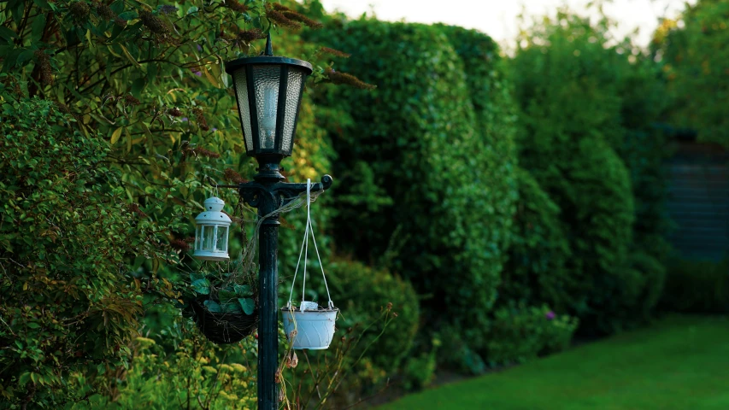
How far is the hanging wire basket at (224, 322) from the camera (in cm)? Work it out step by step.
Edge pixels: (192, 314), (256, 327)
Actual size: about 30.9 cm
Apparent size = sqrt((256 - 192)^2 + (327 - 314)^2) = 65 px
Focal length: about 780 px
Depth = focal length * actual size / apparent size = 780 * 30.9 / 65 = 370.8 cm
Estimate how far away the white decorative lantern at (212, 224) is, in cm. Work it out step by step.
Edge pixels: (214, 196), (211, 260)
Actual size: about 30.1 cm
Apparent size = sqrt((214 - 211)^2 + (260 - 196)^2) = 64 px
Depth = focal length * actual size / apparent size = 780 * 30.1 / 64 = 366.8 cm
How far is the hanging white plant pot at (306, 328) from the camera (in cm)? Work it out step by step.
Edge pixels: (281, 310), (338, 310)
Actual size: about 25.6 cm
Apparent size = 338 - 281 = 57 px
Depth = focal length * actual size / apparent size = 780 * 25.6 / 57 = 350.3 cm
